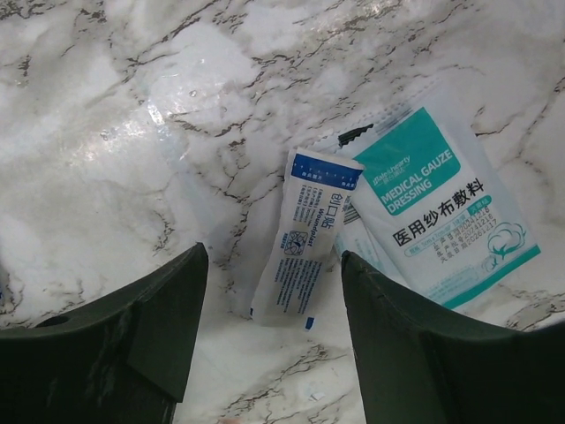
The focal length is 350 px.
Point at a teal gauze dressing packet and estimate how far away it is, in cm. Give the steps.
Position in the image: (433, 200)
Opposite edges: (374, 237), (491, 167)
Apparent size = sqrt((491 - 374)^2 + (237 - 167)^2) = 136 px
Actual size: about 6.0 cm
Distance from the camera = focal length * actual size / apparent size = 350 * 6.0 / 136 = 15.4 cm
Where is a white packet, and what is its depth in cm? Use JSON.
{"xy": [320, 181], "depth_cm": 13.8}
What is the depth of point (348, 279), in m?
0.136
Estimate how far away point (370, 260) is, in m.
0.163
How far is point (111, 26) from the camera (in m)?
0.128
